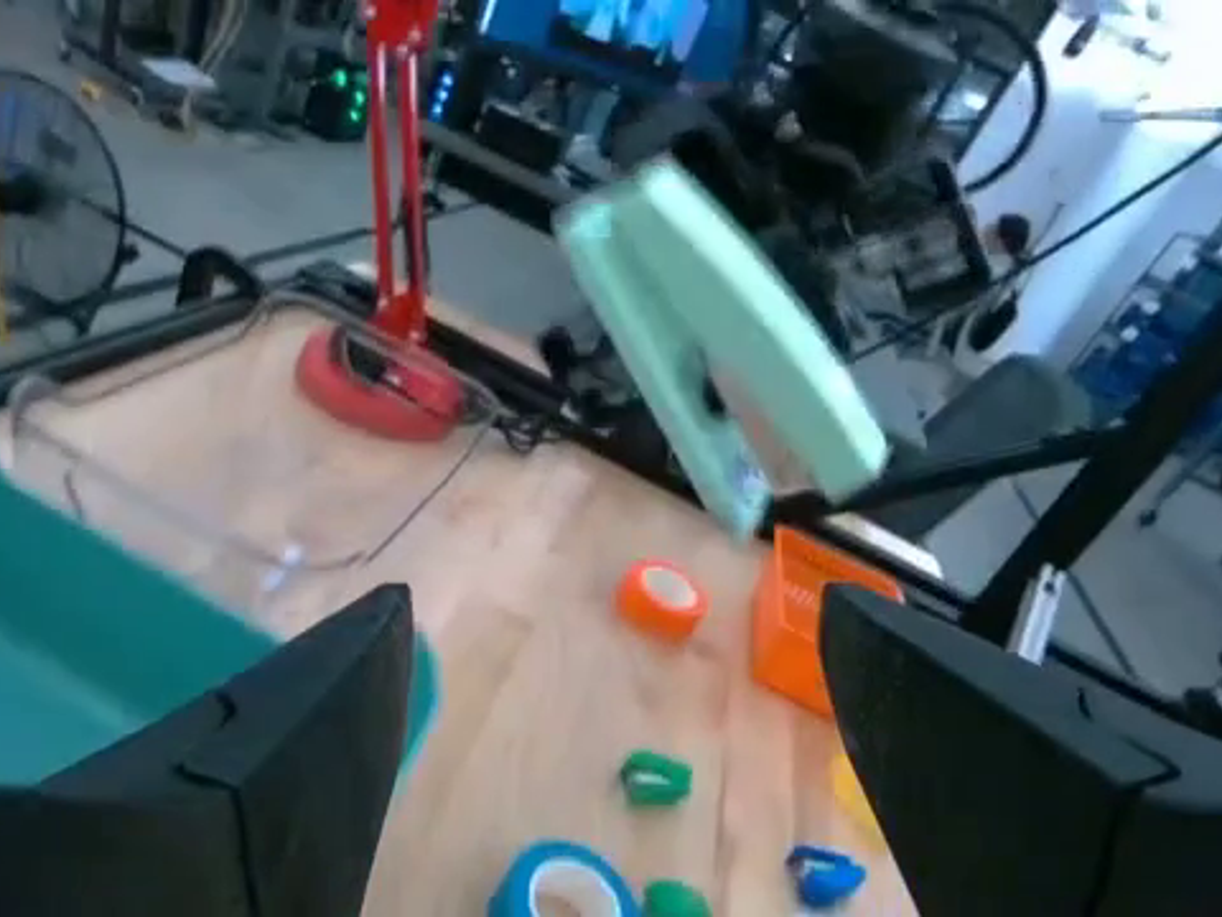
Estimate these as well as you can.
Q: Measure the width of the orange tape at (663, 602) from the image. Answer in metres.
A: 0.059 m.
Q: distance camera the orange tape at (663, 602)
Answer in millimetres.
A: 569 mm.
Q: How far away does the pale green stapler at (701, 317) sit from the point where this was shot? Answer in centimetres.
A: 24.0 cm.
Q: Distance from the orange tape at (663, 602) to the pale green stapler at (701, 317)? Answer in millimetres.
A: 358 mm.
